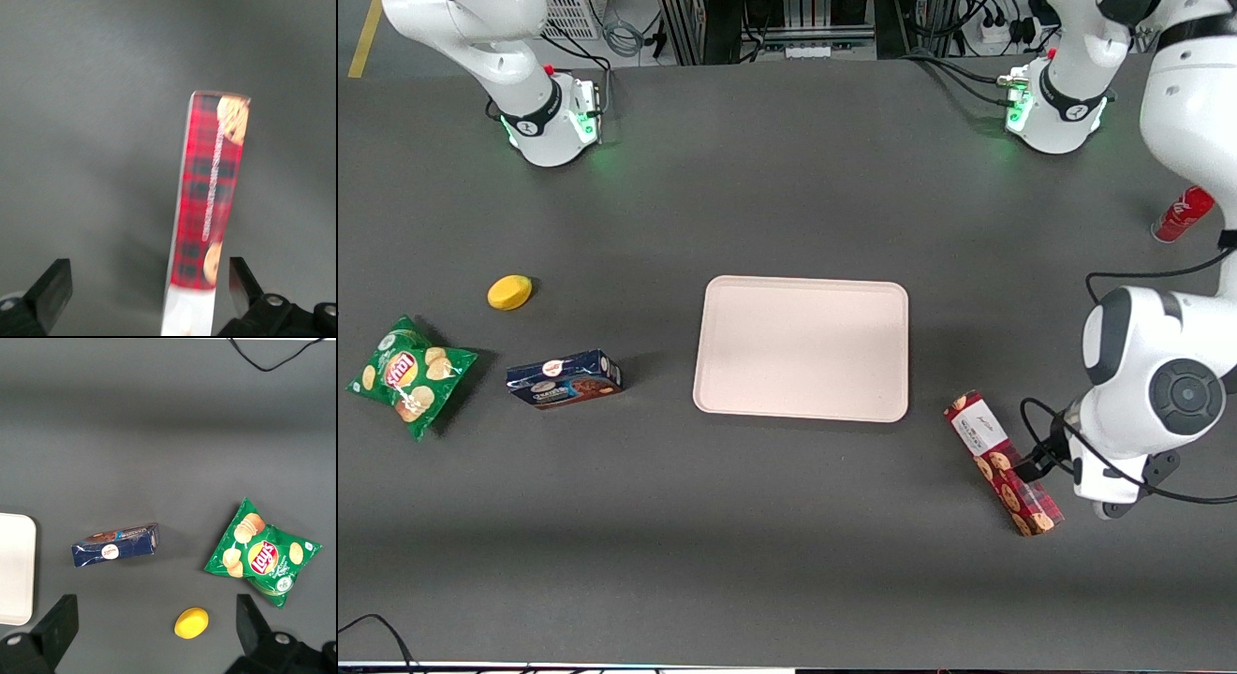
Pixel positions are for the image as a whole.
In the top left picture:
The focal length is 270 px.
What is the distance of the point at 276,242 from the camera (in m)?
0.285

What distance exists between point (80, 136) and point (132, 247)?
125 mm

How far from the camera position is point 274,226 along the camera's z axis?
28.4cm

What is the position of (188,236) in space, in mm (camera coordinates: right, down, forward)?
(16, 52, 206)

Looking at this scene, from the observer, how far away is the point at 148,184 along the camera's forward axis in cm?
27.3

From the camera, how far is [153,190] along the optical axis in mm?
274

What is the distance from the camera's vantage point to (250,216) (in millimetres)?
281

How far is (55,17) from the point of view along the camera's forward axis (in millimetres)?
244

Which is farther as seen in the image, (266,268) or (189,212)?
(266,268)

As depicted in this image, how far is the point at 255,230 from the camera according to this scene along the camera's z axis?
282mm

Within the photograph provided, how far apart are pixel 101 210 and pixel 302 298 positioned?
0.239 meters

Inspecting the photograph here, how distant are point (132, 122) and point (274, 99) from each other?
139 millimetres

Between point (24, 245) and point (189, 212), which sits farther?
point (24, 245)

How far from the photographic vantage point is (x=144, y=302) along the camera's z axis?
29.6 cm

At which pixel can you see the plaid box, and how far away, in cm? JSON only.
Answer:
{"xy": [211, 202], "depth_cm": 20.1}

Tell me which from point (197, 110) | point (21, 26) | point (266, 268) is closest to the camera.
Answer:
point (197, 110)

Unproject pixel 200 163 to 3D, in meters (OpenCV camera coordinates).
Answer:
(0.023, -0.003, 0.196)

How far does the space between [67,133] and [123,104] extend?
6.2 cm
